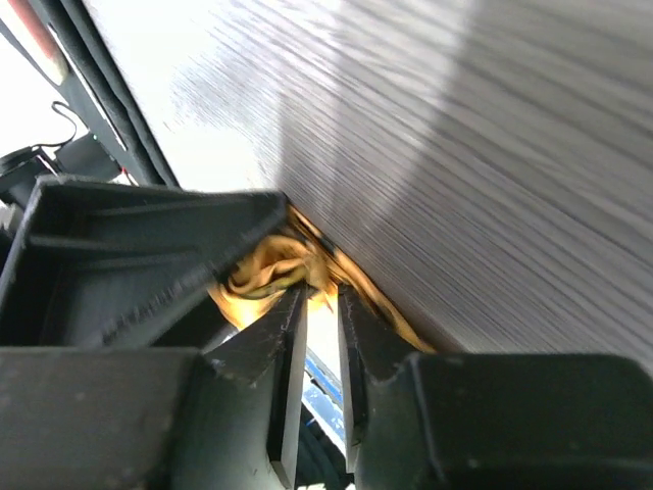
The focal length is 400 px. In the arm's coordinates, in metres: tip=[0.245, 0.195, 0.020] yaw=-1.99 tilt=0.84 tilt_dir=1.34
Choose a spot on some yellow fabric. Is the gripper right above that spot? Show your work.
Yellow fabric: at (284, 260)
Where the gripper would land: (325, 288)
Error right in the image ~ -0.018 m
Error up in the image ~ 0.003 m
Image right, in the arm's axes = (cos(yaw), sin(yaw)) = (cos(-1.99), sin(-1.99)) = (-0.407, -0.913)
Image up, in the arm's axes = (-sin(yaw), cos(yaw)) = (0.913, -0.407)
Move = error right * image right + error up * image up = -0.018 * (-0.407, -0.913) + 0.003 * (0.913, -0.407) = (0.010, 0.015) m
Goal = tip + move = (0.245, 0.195) + (0.010, 0.015) = (0.255, 0.210) m
Length of the move = sqrt(0.010**2 + 0.015**2) = 0.018 m
Lined up (within 0.02 m)? 0.018 < 0.02, so yes
